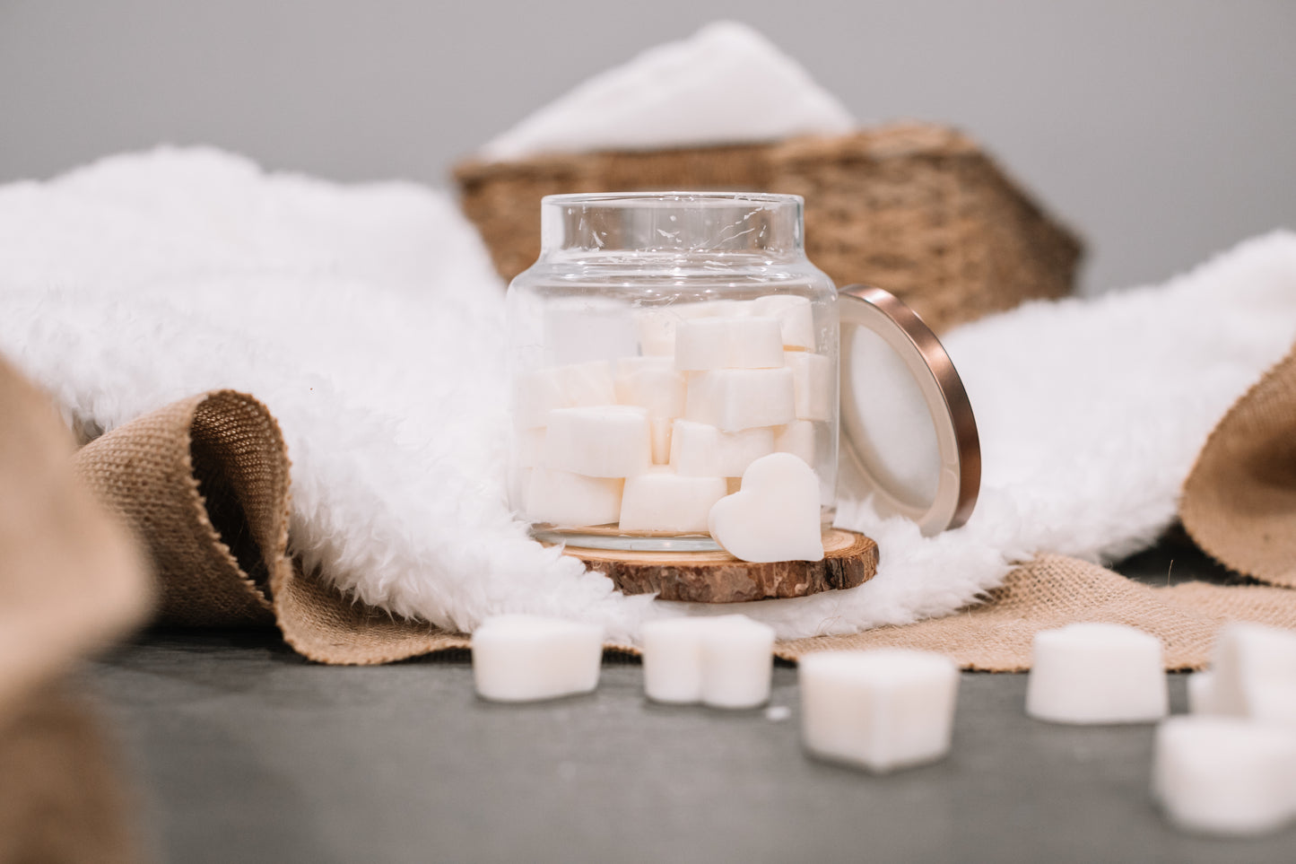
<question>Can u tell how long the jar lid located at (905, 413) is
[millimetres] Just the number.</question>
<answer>81</answer>
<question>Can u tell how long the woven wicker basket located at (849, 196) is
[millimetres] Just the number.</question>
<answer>342</answer>
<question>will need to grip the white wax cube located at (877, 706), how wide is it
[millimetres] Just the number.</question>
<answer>34</answer>
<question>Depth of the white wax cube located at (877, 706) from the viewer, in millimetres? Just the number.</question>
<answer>393</answer>
